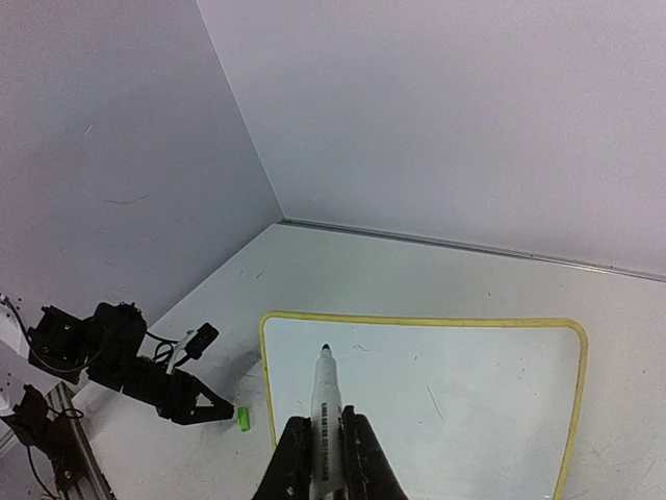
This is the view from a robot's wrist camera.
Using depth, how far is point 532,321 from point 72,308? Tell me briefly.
Looks like 81cm.
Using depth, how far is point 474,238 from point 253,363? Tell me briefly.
Looks like 47cm.
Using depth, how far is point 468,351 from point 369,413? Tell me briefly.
Looks like 11cm.
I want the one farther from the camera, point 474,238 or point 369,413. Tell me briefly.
That would be point 474,238.
